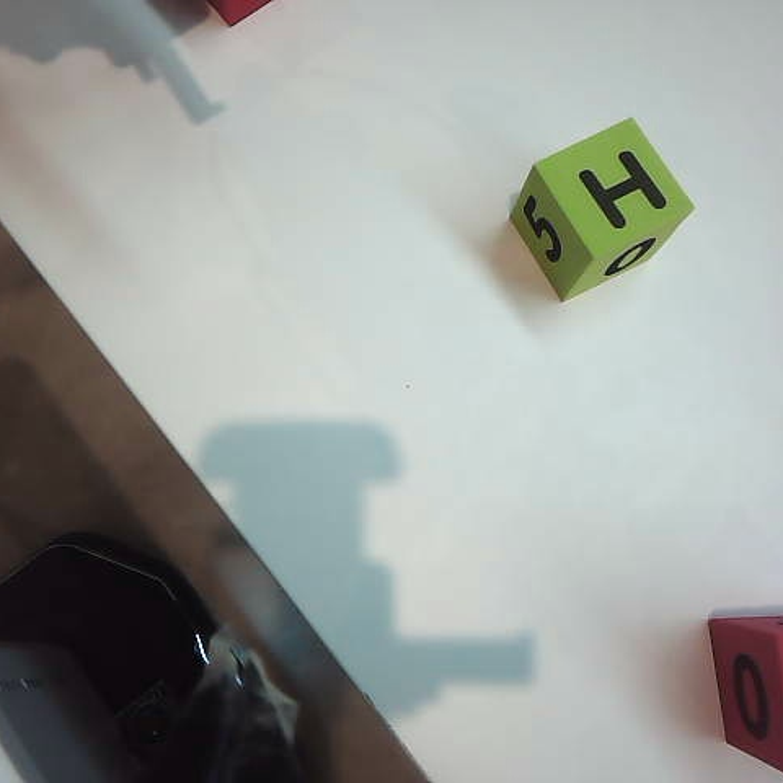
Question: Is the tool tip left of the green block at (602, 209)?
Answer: Yes

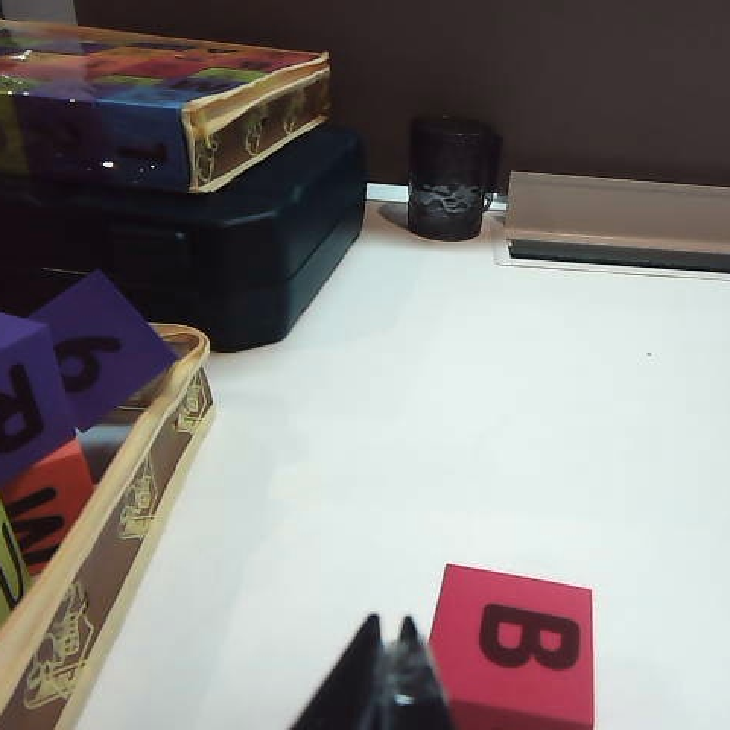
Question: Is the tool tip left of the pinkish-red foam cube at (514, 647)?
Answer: Yes

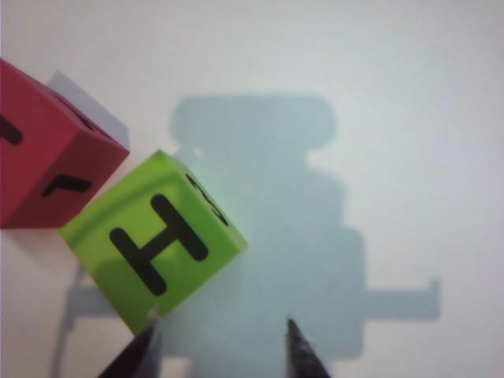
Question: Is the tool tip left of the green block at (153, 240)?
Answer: No

